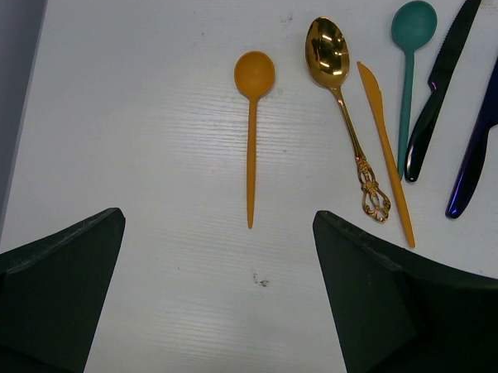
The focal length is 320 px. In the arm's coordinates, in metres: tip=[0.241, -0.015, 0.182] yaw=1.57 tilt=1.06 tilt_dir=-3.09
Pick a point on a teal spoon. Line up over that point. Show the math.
Teal spoon: pixel (414, 25)
Going straight down, the gripper lands at: (240, 227)
Gap right in the picture ≈ 0.171 m
Gap up in the picture ≈ 0.194 m
Picture right, in the arm's axes = (cos(yaw), sin(yaw)) = (cos(1.57), sin(1.57)) = (0.001, 1.000)
Picture up, in the arm's axes = (-sin(yaw), cos(yaw)) = (-1.000, 0.001)
Move = gap right · picture right + gap up · picture up = 0.171 · (0.001, 1.000) + 0.194 · (-1.000, 0.001) = (-0.194, 0.171) m
Goal = tip + move = (0.241, -0.015) + (-0.194, 0.171) = (0.047, 0.156) m
Length of the move = √((-0.194)² + 0.171²) = 0.259 m
Lined up before moving (within 0.02 m)? 0.259 ≥ 0.02, so no
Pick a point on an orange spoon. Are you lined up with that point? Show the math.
Orange spoon: pixel (254, 69)
Going straight down, the gripper lands at: (240, 227)
Gap right in the picture ≈ 0.015 m
Gap up in the picture ≈ 0.156 m
Picture right, in the arm's axes = (cos(yaw), sin(yaw)) = (cos(1.57), sin(1.57)) = (0.001, 1.000)
Picture up, in the arm's axes = (-sin(yaw), cos(yaw)) = (-1.000, 0.001)
Move = gap right · picture right + gap up · picture up = 0.015 · (0.001, 1.000) + 0.156 · (-1.000, 0.001) = (-0.156, 0.015) m
Goal = tip + move = (0.241, -0.015) + (-0.156, 0.015) = (0.085, 0.000) m
Length of the move = √((-0.156)² + 0.015²) = 0.157 m
Lined up (within 0.02 m)? 0.157 ≥ 0.02, so no
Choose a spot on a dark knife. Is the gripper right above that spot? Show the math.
Dark knife: pixel (440, 77)
Going straight down, the gripper lands at: (240, 227)
Gap right in the picture ≈ 0.195 m
Gap up in the picture ≈ 0.144 m
Picture right, in the arm's axes = (cos(yaw), sin(yaw)) = (cos(1.57), sin(1.57)) = (0.001, 1.000)
Picture up, in the arm's axes = (-sin(yaw), cos(yaw)) = (-1.000, 0.001)
Move = gap right · picture right + gap up · picture up = 0.195 · (0.001, 1.000) + 0.144 · (-1.000, 0.001) = (-0.144, 0.195) m
Goal = tip + move = (0.241, -0.015) + (-0.144, 0.195) = (0.097, 0.180) m
Length of the move = √((-0.144)² + 0.195²) = 0.242 m
Lined up (within 0.02 m)? 0.242 ≥ 0.02, so no
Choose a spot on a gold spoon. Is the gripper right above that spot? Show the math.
Gold spoon: pixel (326, 46)
Going straight down, the gripper lands at: (240, 227)
Gap right in the picture ≈ 0.084 m
Gap up in the picture ≈ 0.170 m
Picture right, in the arm's axes = (cos(yaw), sin(yaw)) = (cos(1.57), sin(1.57)) = (0.001, 1.000)
Picture up, in the arm's axes = (-sin(yaw), cos(yaw)) = (-1.000, 0.001)
Move = gap right · picture right + gap up · picture up = 0.084 · (0.001, 1.000) + 0.170 · (-1.000, 0.001) = (-0.170, 0.084) m
Goal = tip + move = (0.241, -0.015) + (-0.170, 0.084) = (0.071, 0.069) m
Length of the move = √((-0.170)² + 0.084²) = 0.190 m
Lined up (within 0.02 m)? 0.190 ≥ 0.02, so no
